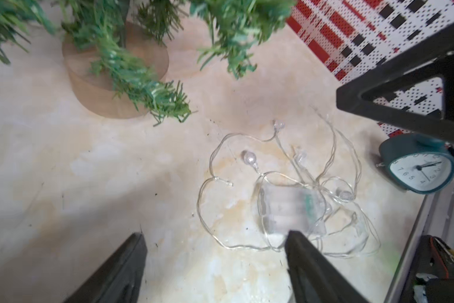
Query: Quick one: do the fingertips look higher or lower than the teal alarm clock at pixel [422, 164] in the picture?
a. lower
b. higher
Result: a. lower
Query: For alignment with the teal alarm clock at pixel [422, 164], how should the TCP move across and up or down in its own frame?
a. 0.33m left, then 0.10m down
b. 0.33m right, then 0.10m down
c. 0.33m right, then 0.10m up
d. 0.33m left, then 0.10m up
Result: b. 0.33m right, then 0.10m down
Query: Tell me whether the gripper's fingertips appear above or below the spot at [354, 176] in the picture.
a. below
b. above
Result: a. below
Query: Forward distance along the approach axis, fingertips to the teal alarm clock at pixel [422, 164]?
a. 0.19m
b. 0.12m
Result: a. 0.19m
